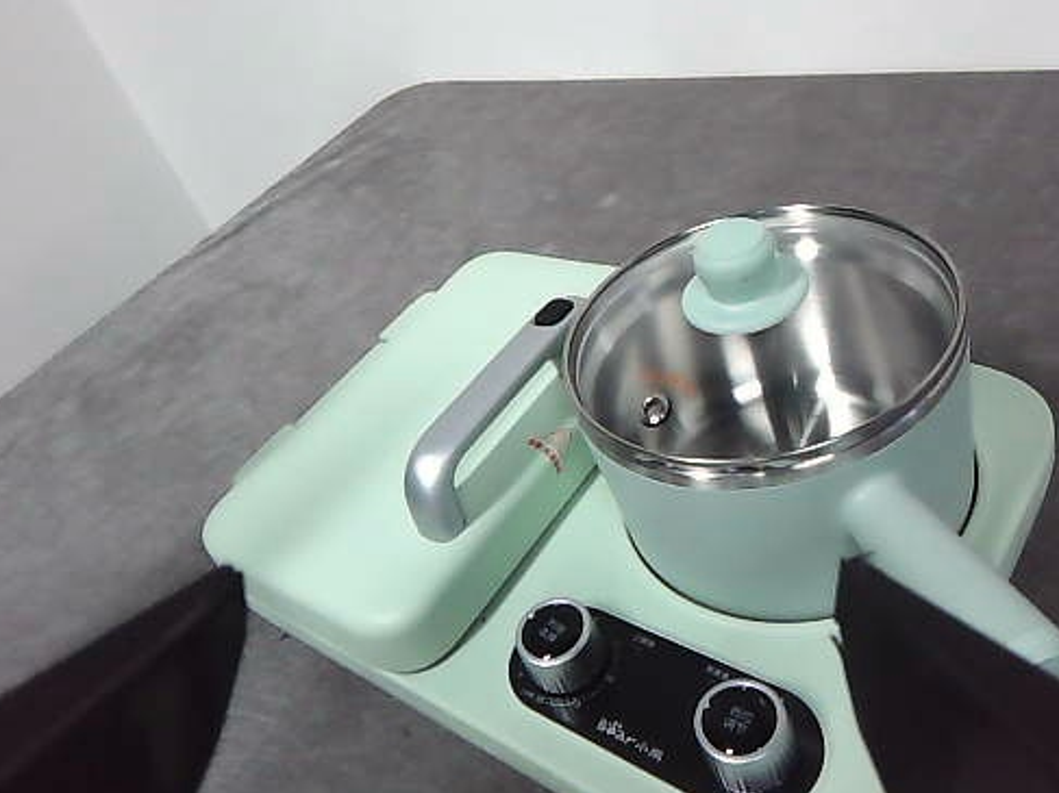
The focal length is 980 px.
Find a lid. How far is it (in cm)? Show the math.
Location: (775, 342)
Opposite edges: (580, 402), (960, 286)
Apparent size = sqrt((960 - 580)**2 + (402 - 286)**2) = 397 px
True size ~ 15.0 cm
Distance from the camera = focal length * true size / apparent size = 980 * 15.0 / 397 = 37.0 cm
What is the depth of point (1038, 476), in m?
0.403
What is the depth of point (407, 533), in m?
0.446
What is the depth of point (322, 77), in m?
1.223
